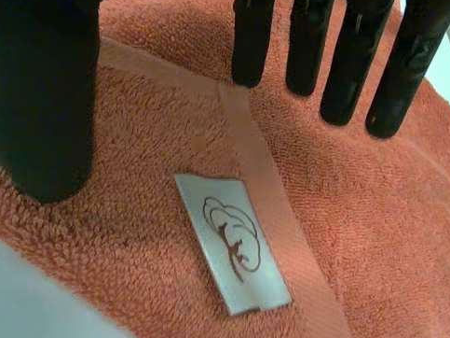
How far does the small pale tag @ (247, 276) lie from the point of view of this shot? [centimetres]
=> 14.5 centimetres.
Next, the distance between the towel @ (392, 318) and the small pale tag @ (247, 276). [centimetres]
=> Roughly 10.3 centimetres in a straight line.
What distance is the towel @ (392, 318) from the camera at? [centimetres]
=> I'd say 19.9 centimetres.
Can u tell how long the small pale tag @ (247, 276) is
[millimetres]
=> Maybe 56 millimetres.
